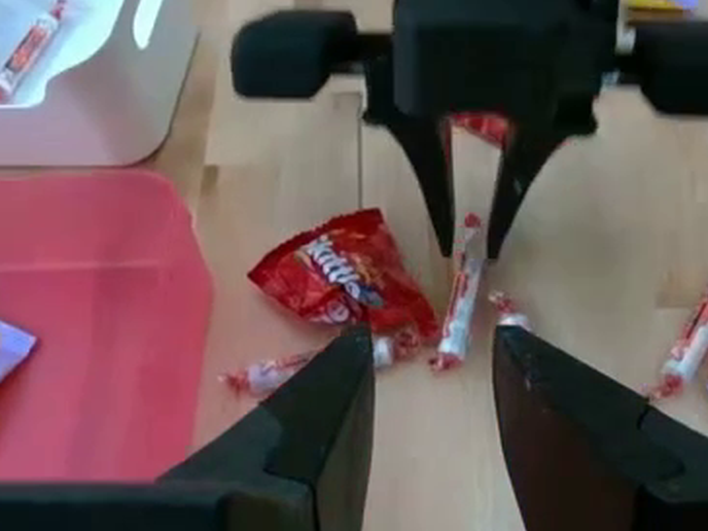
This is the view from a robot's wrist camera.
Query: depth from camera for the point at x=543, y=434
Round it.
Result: About 8 cm from the camera.
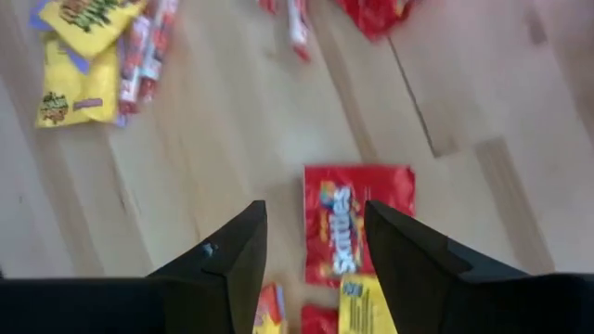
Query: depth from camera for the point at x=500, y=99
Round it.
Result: About 19 cm from the camera.
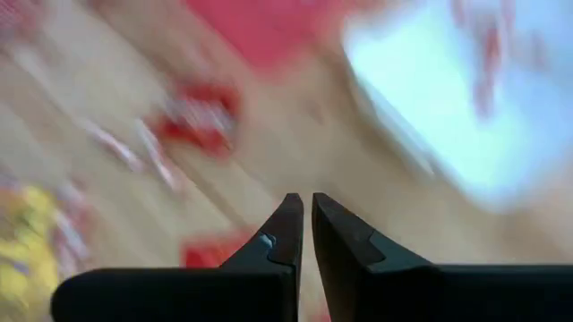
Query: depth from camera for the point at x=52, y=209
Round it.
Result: About 28 cm from the camera.
